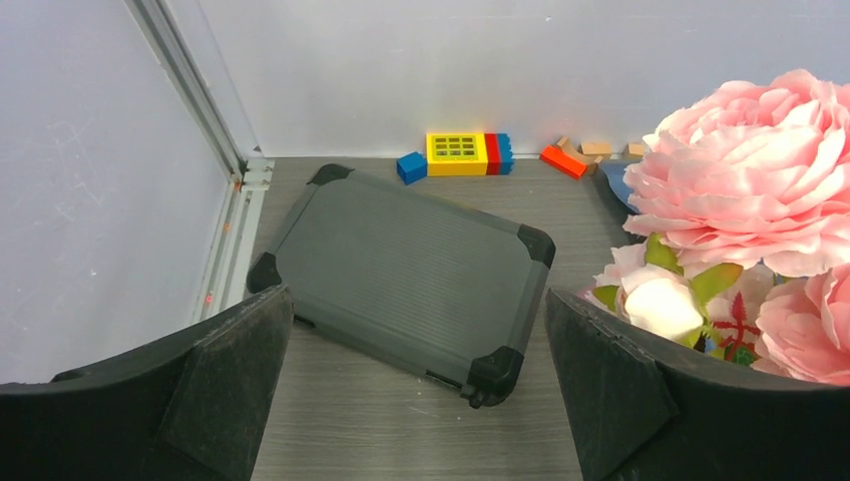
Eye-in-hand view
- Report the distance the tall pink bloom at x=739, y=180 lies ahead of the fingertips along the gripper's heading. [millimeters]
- Approx. 7 millimeters.
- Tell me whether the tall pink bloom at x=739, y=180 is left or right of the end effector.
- Hmm, right.
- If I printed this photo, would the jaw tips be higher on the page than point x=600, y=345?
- Yes.
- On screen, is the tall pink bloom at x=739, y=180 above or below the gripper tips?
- In the frame, the tall pink bloom at x=739, y=180 is above the gripper tips.
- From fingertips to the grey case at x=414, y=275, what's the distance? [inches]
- Roughly 14.1 inches.
